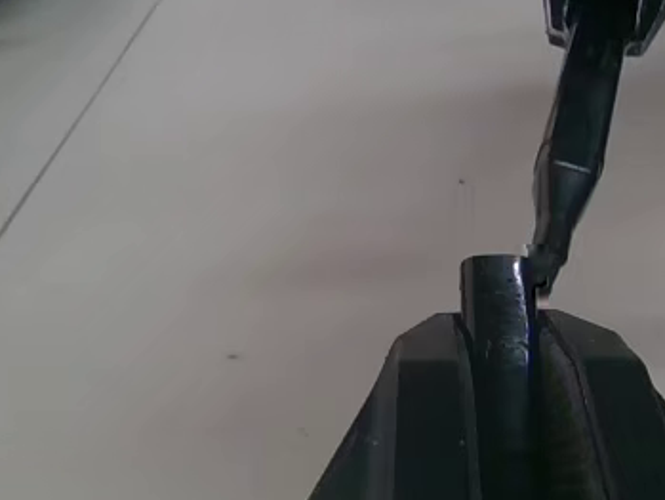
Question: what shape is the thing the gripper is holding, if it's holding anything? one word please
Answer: cylinder

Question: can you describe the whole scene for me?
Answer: two black gripper jaws come up from the bottom right with a shiny dark rounded piece between them. another black jointed part reaches down from the top right and meets it. behind them is a plain pale surface with a few small dark specks and a thin dark line across the upper left.

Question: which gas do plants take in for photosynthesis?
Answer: carbon dioxide

Question: whether point (650, 495) is farther from the viewer than the spot at pixel (578, 161)
Answer: Nope

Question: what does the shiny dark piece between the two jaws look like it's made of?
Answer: it looks like smooth, glossy plastic or coated metal.

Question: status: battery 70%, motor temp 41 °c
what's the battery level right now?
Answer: 70%

